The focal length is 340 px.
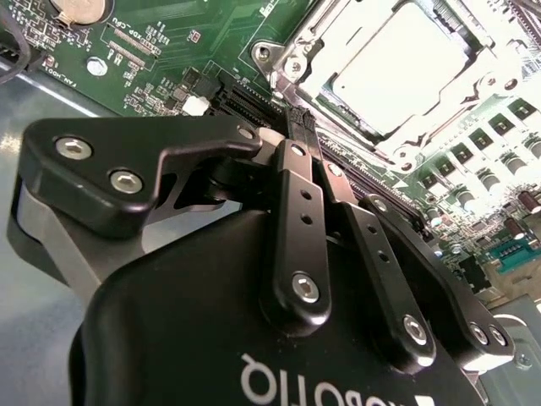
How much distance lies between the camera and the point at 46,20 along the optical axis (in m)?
0.13

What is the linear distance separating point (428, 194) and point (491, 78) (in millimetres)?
71

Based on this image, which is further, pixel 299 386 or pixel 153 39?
pixel 153 39

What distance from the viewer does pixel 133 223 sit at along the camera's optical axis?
75mm

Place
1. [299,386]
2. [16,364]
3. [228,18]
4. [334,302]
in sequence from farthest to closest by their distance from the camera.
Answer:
1. [16,364]
2. [228,18]
3. [334,302]
4. [299,386]

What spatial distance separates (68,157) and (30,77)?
0.10m

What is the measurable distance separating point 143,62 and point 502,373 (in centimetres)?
25.0

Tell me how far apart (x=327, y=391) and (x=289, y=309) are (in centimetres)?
1.6

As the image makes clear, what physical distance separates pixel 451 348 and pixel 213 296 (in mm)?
68

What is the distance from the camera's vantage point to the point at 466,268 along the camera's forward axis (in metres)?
0.23

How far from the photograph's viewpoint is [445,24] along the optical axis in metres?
0.13

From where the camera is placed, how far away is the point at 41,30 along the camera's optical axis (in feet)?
0.43

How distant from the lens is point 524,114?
0.507 ft

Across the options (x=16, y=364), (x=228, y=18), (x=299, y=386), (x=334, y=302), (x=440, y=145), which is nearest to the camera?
(x=299, y=386)

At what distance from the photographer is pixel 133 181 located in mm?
76

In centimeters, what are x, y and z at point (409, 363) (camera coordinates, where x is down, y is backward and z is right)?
(3.4, -7.0, 3.0)

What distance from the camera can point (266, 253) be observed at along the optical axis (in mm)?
80

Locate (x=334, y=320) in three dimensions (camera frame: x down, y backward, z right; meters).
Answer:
(0.027, -0.076, 0.015)

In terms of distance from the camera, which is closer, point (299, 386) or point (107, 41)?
point (299, 386)

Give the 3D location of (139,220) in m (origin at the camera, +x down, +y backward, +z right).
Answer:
(0.004, -0.075, -0.029)

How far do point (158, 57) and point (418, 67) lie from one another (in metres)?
0.11

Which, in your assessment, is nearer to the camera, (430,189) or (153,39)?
(153,39)

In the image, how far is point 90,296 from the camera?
2.71 inches
